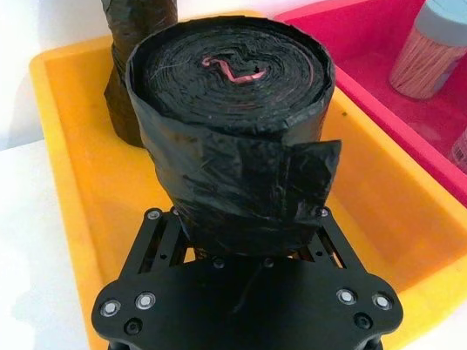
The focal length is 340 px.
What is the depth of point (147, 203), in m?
0.243
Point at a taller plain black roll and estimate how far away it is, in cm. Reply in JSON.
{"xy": [231, 93], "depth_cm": 9.7}
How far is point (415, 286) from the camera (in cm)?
14.3
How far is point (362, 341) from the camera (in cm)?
8.7
